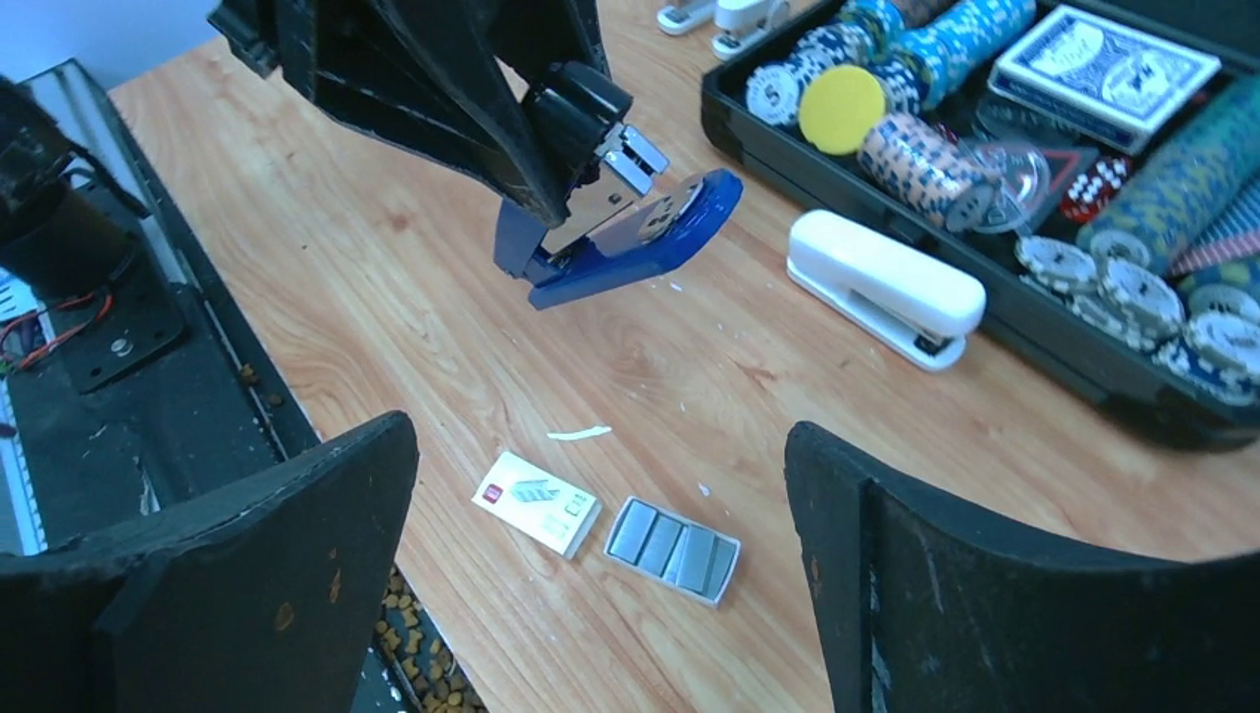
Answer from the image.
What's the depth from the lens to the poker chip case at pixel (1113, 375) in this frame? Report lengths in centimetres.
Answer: The depth is 28 centimetres.
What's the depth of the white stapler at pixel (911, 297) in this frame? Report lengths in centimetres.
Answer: The depth is 30 centimetres.
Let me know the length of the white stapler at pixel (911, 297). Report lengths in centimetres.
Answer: around 10 centimetres
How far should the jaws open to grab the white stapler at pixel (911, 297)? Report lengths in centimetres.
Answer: About 5 centimetres, judging by the image.
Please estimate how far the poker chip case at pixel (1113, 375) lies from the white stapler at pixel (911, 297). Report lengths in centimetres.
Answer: About 9 centimetres.
